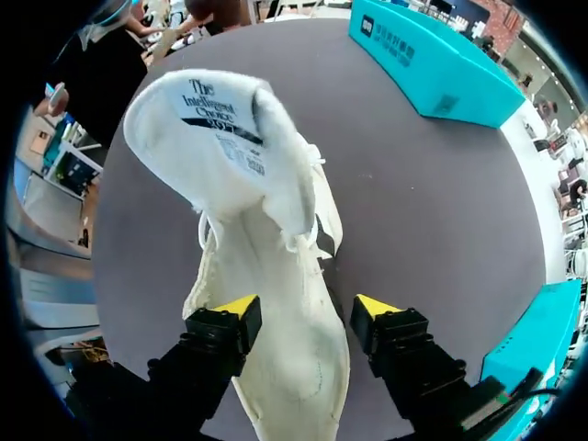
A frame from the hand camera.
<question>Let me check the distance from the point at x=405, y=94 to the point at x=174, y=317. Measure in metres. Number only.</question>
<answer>0.485</answer>
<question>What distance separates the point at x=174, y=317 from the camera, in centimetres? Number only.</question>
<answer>17.2</answer>
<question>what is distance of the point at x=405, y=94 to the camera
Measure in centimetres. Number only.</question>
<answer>25.1</answer>
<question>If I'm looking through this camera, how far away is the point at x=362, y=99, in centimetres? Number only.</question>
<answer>24.6</answer>
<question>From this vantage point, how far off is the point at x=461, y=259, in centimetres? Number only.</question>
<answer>18.9</answer>
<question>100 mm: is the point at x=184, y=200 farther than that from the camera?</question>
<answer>Yes.</answer>
